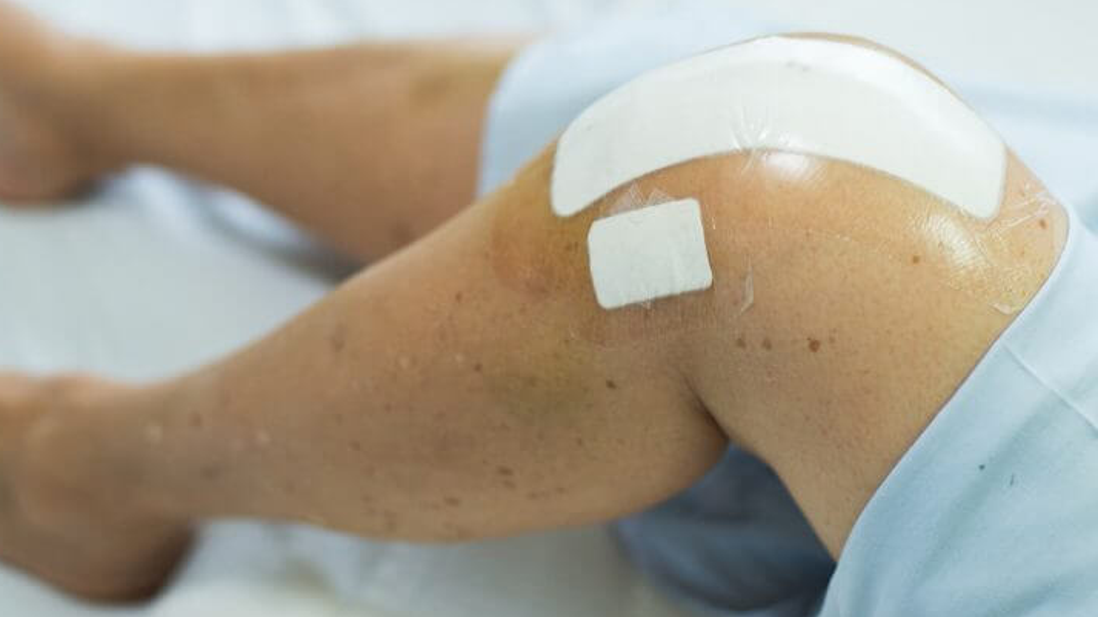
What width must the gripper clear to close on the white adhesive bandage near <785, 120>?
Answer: 1.8 inches
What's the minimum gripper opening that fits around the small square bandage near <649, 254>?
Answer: 1.9 inches
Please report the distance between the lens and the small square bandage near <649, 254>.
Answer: 36.1 inches
